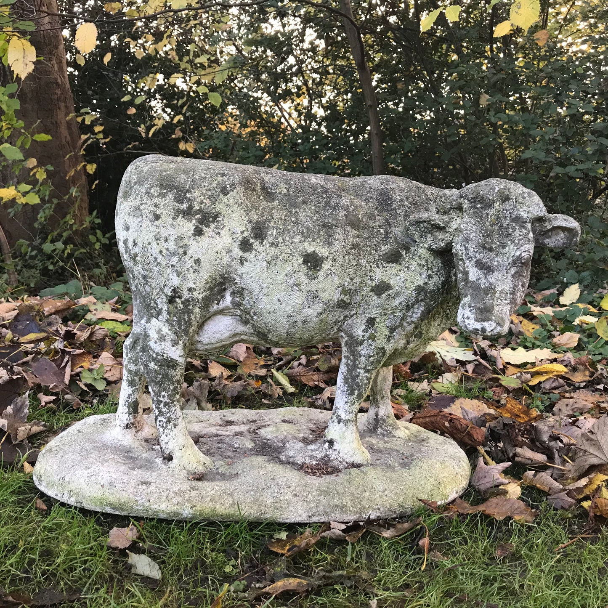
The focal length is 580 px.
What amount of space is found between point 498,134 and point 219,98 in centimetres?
267

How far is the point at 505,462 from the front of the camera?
2.92 m

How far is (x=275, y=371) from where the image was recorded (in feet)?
13.0

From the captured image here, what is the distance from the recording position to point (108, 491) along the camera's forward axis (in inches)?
92.8

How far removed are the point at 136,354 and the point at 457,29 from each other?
4463mm

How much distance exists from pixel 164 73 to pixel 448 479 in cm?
570

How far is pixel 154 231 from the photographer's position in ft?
7.66

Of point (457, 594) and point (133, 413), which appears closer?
point (457, 594)

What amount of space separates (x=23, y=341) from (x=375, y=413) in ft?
8.19

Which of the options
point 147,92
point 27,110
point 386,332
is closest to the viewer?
point 386,332

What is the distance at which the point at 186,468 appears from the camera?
2.47 meters

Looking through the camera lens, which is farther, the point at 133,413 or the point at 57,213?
the point at 57,213

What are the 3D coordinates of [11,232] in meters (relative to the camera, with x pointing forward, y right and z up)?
(5.65, -2.86, 0.69)

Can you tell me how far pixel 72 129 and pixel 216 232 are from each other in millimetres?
4230

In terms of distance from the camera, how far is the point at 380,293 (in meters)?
2.46

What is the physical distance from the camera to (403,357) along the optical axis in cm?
272

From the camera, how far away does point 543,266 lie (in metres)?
5.77

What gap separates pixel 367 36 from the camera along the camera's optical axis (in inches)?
233

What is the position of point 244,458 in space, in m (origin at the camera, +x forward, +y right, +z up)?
(2.63, -0.27, -0.70)

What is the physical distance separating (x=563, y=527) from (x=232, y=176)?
2.07 m

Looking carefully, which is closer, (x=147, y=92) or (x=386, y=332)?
(x=386, y=332)

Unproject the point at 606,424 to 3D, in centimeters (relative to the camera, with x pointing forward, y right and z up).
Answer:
(277, 145, -58)

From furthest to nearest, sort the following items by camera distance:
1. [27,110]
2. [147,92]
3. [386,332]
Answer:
1. [147,92]
2. [27,110]
3. [386,332]
